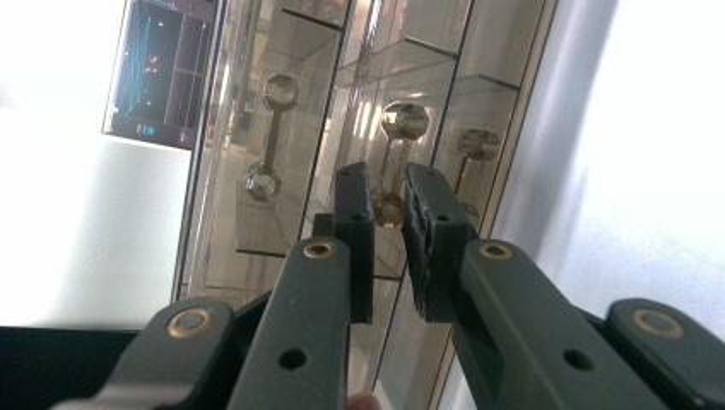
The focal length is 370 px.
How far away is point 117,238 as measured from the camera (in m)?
1.263

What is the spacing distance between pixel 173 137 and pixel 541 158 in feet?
4.691

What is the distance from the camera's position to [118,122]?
4.076ft

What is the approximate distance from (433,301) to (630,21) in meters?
0.098

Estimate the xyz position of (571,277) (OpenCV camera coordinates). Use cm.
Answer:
(6.2, 2.2, 11.0)

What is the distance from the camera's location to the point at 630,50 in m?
0.104

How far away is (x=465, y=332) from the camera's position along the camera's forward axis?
76 mm

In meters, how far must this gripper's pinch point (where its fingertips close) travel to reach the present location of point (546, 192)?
0.058

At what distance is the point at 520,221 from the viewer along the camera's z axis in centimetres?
13.0

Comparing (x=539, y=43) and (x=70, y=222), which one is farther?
(x=70, y=222)

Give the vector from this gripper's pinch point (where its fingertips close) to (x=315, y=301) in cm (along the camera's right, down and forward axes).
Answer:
(-1.2, 2.1, -4.7)

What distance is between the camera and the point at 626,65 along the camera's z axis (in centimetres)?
10.4

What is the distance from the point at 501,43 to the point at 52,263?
147.6 cm

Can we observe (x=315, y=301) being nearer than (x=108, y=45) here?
Yes

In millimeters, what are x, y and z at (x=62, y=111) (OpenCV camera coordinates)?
(-891, -278, 1093)

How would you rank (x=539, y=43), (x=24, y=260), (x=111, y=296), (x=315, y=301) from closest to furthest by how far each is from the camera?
(x=315, y=301)
(x=539, y=43)
(x=24, y=260)
(x=111, y=296)

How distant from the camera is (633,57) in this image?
0.102m

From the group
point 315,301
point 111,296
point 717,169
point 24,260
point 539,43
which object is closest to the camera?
point 315,301

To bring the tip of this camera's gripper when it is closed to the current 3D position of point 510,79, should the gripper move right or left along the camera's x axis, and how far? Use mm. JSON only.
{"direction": "right", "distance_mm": 42}

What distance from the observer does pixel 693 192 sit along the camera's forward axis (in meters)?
0.085

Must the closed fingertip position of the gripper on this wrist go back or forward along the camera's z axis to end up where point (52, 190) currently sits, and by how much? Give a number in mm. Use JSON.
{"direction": "forward", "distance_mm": 1021}

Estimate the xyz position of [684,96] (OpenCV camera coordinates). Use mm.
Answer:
(78, -27, 90)

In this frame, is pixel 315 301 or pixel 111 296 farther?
pixel 111 296

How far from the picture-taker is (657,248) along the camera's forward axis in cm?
9.0

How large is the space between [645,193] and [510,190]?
0.146ft

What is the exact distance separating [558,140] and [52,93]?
54.23 inches
